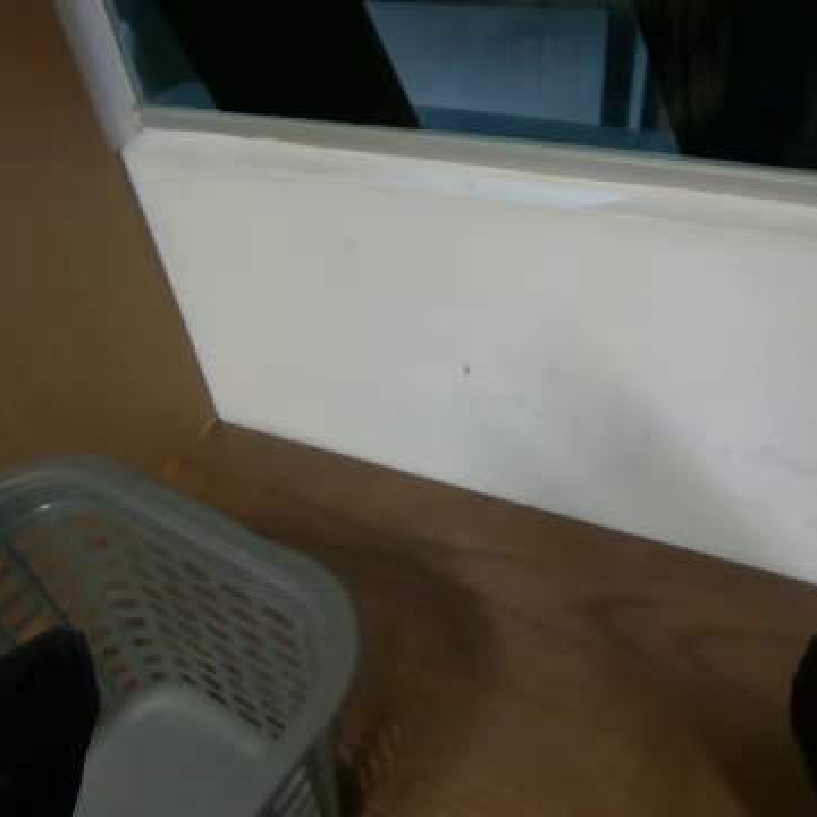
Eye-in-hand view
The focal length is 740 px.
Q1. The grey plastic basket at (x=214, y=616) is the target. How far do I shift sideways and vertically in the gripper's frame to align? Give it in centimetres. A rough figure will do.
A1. The in-plane displacement from the gripper axis to the grey plastic basket at (x=214, y=616) amounts to 15 centimetres to the left and 28 centimetres down.

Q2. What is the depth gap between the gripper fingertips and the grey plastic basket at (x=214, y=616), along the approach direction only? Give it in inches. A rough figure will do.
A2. The grey plastic basket at (x=214, y=616): 13 inches.

